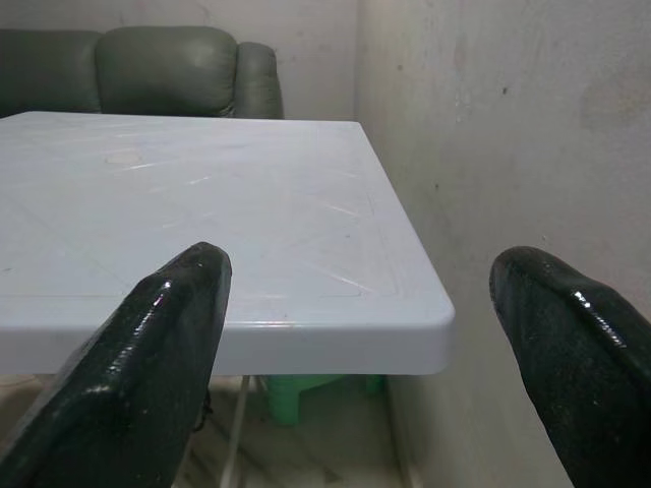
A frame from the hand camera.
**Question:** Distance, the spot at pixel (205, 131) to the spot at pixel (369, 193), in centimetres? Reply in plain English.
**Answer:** A string stretched from the spot at pixel (205, 131) to the spot at pixel (369, 193) would measure 49.1 cm.

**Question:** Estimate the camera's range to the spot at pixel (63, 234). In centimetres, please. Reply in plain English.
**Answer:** The camera is separated from the spot at pixel (63, 234) by 37.5 cm.

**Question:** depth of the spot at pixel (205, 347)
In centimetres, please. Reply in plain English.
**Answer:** From where the picture was taken, the spot at pixel (205, 347) is about 8.4 cm away.

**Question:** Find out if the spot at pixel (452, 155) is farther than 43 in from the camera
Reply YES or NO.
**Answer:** NO

